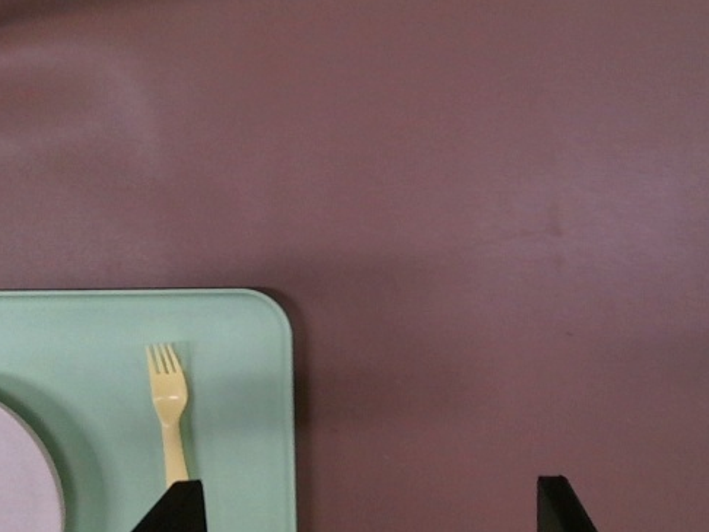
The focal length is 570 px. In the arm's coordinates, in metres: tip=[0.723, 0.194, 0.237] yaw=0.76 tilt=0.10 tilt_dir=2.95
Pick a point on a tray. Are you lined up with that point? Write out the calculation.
Tray: at (60, 354)
Going straight down, the gripper lands at: (411, 355)
Offset right in the picture ~ -0.254 m
Offset up in the picture ~ 0.000 m
Picture right, in the arm's axes = (cos(yaw), sin(yaw)) = (cos(0.76), sin(0.76)) = (0.725, 0.689)
Picture up, in the arm's axes = (-sin(yaw), cos(yaw)) = (-0.689, 0.725)
Move = offset right * picture right + offset up * picture up = -0.254 * (0.725, 0.689) + 0.000 * (-0.689, 0.725) = (-0.184, -0.175) m
New position = tip + move = (0.723, 0.194) + (-0.184, -0.175) = (0.539, 0.019) m
Distance to move = sqrt((-0.184)**2 + (-0.175)**2) = 0.254 m
Lined up (within 0.02 m)? 0.254 >= 0.02, so no
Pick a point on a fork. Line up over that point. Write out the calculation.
Fork: at (167, 376)
Going straight down, the gripper lands at: (411, 355)
Offset right in the picture ~ -0.175 m
Offset up in the picture ~ -0.016 m
Picture right, in the arm's axes = (cos(yaw), sin(yaw)) = (cos(0.76), sin(0.76)) = (0.725, 0.689)
Picture up, in the arm's axes = (-sin(yaw), cos(yaw)) = (-0.689, 0.725)
Move = offset right * picture right + offset up * picture up = -0.175 * (0.725, 0.689) + (-0.016) * (-0.689, 0.725) = (-0.116, -0.132) m
New position = tip + move = (0.723, 0.194) + (-0.116, -0.132) = (0.607, 0.062) m
Distance to move = sqrt((-0.116)**2 + (-0.132)**2) = 0.176 m
Lined up already (within 0.02 m)? 0.176 >= 0.02, so no
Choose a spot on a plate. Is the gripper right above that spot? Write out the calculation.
Plate: at (2, 510)
Going straight down, the gripper lands at: (411, 355)
Offset right in the picture ~ -0.294 m
Offset up in the picture ~ -0.111 m
Picture right, in the arm's axes = (cos(yaw), sin(yaw)) = (cos(0.76), sin(0.76)) = (0.725, 0.689)
Picture up, in the arm's axes = (-sin(yaw), cos(yaw)) = (-0.689, 0.725)
Move = offset right * picture right + offset up * picture up = -0.294 * (0.725, 0.689) + (-0.111) * (-0.689, 0.725) = (-0.137, -0.283) m
New position = tip + move = (0.723, 0.194) + (-0.137, -0.283) = (0.586, -0.089) m
Distance to move = sqrt((-0.137)**2 + (-0.283)**2) = 0.314 m
Lined up (within 0.02 m)? 0.314 >= 0.02, so no
